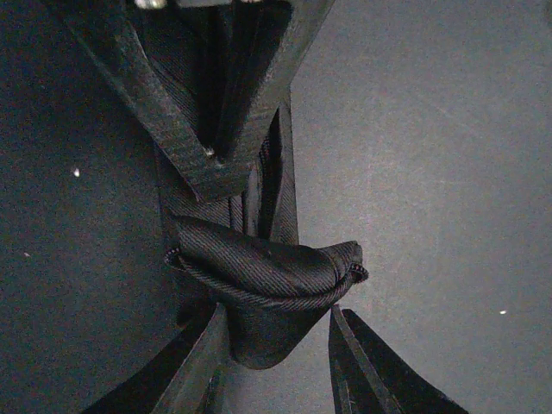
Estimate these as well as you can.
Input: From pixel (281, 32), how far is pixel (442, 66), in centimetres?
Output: ~10.3 centimetres
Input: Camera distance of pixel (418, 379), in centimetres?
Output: ~5.6 centimetres
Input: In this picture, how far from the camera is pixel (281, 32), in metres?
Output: ~0.080 metres
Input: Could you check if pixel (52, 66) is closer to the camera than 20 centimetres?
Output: yep
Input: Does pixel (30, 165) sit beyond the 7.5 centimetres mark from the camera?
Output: yep
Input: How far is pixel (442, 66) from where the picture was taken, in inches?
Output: ~5.9 inches
